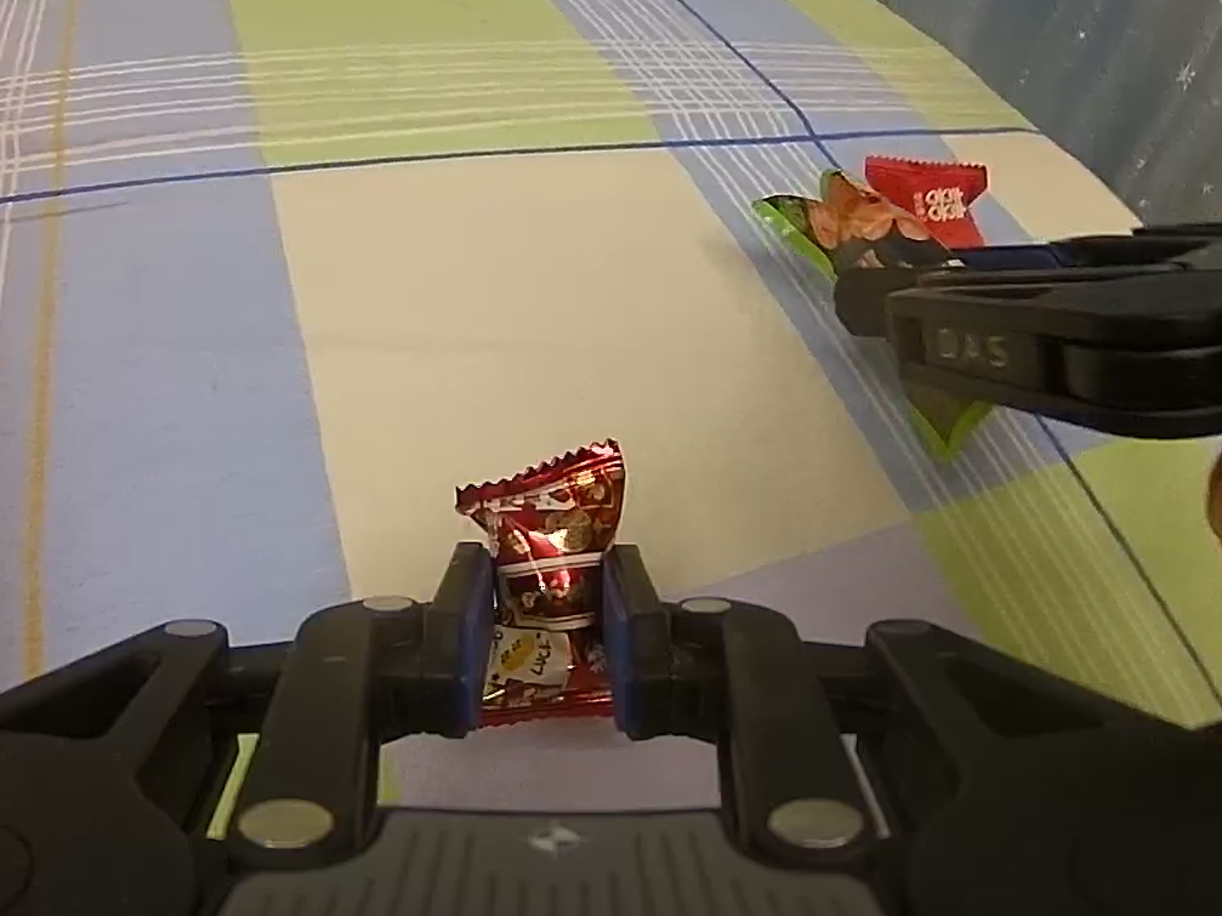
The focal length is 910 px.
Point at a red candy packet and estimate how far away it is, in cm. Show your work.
Pixel: (551, 521)
Edges: (538, 465), (561, 715)
Size in the image = √((561 − 538)² + (715 − 465)²) = 251 px
Real size ≈ 4.5 cm
Distance = focal length × real size ÷ size in the image = 910 × 4.5 ÷ 251 = 16.3 cm
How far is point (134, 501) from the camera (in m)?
0.192
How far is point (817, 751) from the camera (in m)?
0.070
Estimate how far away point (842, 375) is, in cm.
26.6
